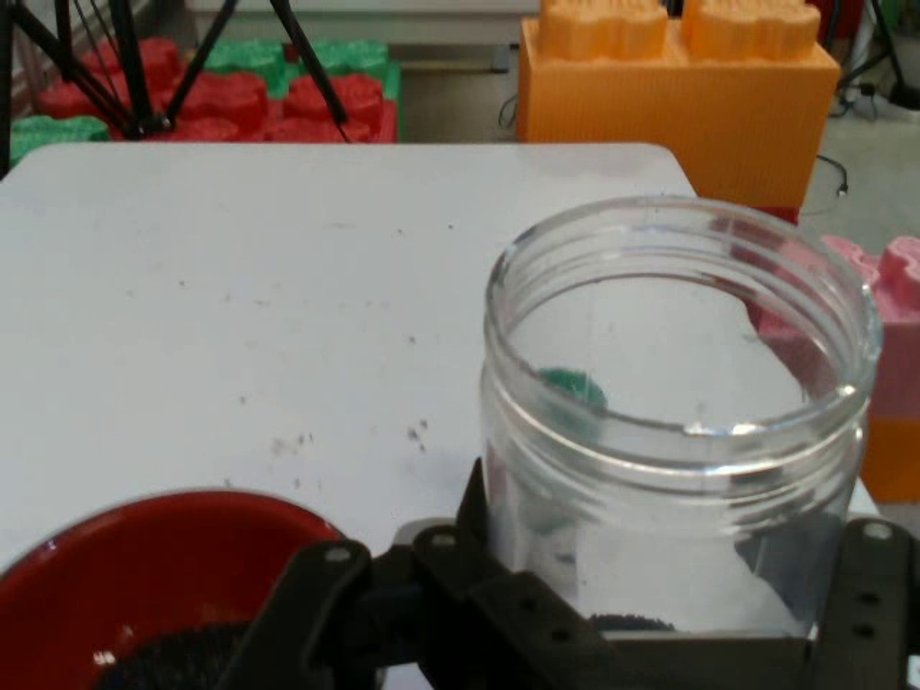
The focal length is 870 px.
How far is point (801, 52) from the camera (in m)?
0.852
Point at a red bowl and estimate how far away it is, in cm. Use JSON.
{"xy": [151, 568], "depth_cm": 36.4}
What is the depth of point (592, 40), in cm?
83.5
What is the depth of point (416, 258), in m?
0.647
